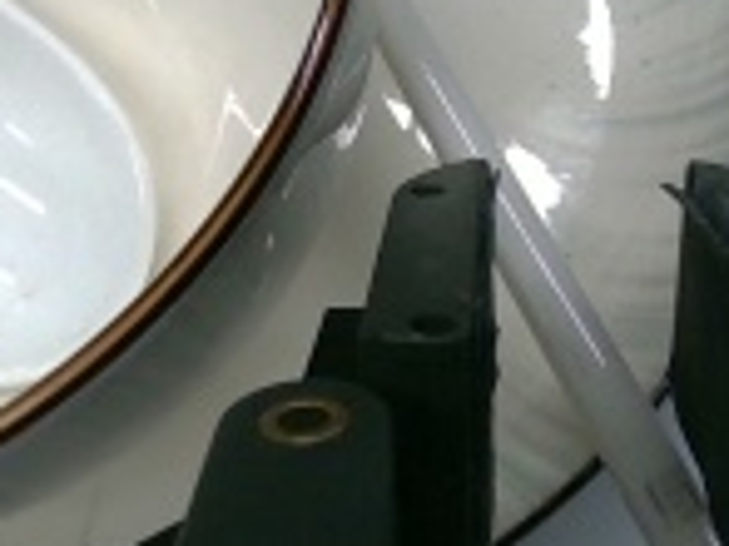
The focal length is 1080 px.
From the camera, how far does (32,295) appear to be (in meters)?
0.136

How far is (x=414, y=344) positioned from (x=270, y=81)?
7.3cm

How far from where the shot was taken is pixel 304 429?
76 mm

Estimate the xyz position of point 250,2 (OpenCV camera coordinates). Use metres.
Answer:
(-0.014, -0.035, 0.142)

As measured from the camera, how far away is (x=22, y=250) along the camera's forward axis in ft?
0.446

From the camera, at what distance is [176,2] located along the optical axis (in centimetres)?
15.3

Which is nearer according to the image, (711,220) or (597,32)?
(711,220)

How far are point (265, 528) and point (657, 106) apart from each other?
105 millimetres

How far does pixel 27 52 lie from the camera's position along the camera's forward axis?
0.138m

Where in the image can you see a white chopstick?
(612, 439)

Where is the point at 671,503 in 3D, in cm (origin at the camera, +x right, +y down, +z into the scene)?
(2.9, 2.2, 10.0)

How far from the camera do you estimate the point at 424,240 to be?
90 mm

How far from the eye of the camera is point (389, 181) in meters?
0.160

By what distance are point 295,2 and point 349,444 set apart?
0.246ft

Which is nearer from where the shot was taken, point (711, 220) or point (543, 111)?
point (711, 220)

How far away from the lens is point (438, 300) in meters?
0.081

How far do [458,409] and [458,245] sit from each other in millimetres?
18
